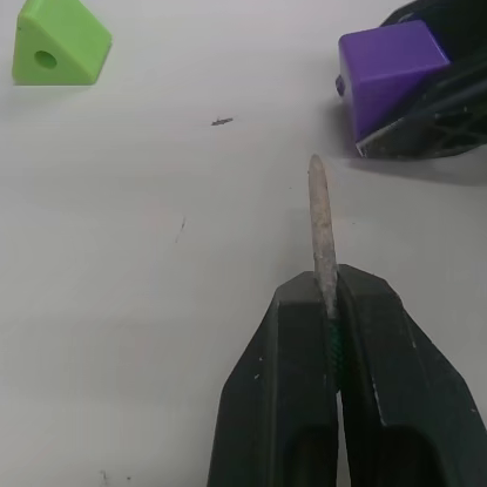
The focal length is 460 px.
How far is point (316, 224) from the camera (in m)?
0.107
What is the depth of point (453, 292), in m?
0.121
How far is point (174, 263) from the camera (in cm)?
12.7
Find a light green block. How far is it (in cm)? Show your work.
Position in the image: (56, 38)
Endpoints: (17, 27), (111, 37)
Size in the image = sqrt((111 - 17)^2 + (37 - 27)^2) = 95 px
Actual size ≈ 3.7 cm
Depth = focal length * actual size / size in the image = 460 * 3.7 / 95 = 17.9 cm
